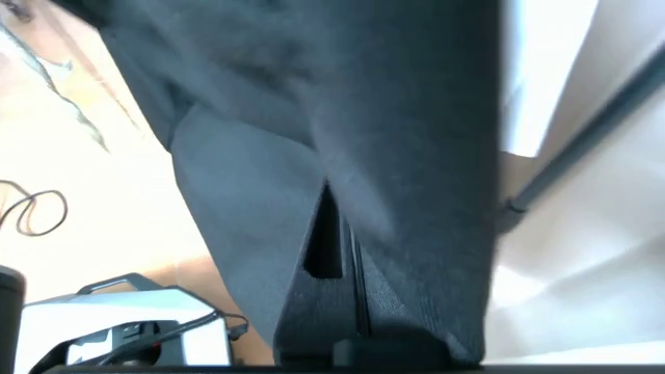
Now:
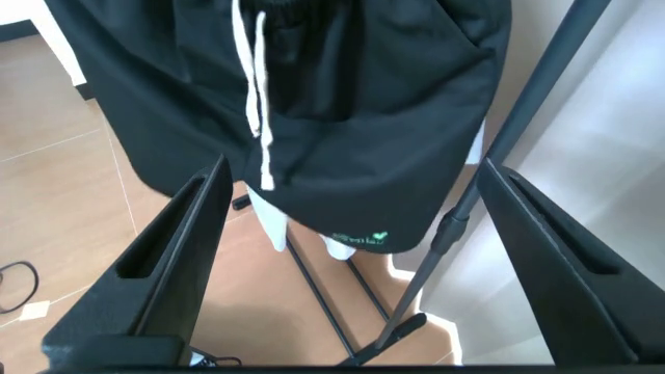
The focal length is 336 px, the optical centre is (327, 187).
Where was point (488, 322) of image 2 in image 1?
[504, 327]
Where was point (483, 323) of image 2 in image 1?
[498, 327]
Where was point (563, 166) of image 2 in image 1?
[635, 172]
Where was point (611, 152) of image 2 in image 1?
out of view
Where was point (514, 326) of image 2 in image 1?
[533, 336]
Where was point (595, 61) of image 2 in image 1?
out of view
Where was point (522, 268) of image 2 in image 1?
on the gripper
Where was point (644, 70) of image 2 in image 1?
out of view
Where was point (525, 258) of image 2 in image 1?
on the gripper
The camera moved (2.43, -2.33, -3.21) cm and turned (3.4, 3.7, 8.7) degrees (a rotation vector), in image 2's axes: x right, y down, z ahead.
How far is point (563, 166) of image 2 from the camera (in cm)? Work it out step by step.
Match in image 1: (635, 172)
Lens distortion: too large to triangulate
Estimated depth ≈ 52.8 cm
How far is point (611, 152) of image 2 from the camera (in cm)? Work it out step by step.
Match in image 1: out of view, so can't triangulate
Estimated depth ≈ 47.7 cm
